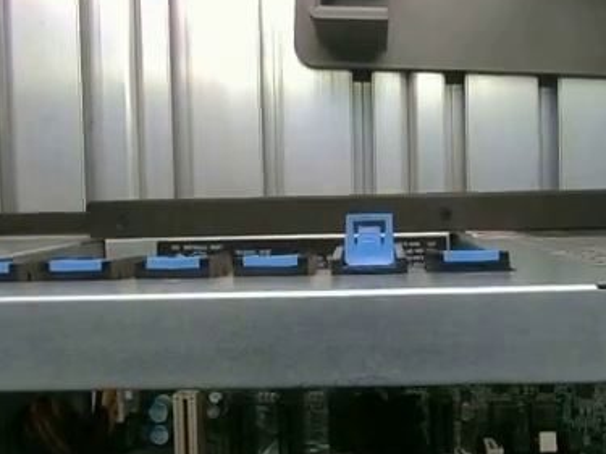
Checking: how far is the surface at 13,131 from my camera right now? The depth is 28.4 centimetres.
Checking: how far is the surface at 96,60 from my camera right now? The depth is 28.1 centimetres.
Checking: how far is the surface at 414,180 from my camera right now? The depth is 26.9 centimetres.
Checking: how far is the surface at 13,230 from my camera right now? The depth is 28.4 centimetres.
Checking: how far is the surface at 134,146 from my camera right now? The depth is 28.0 centimetres.
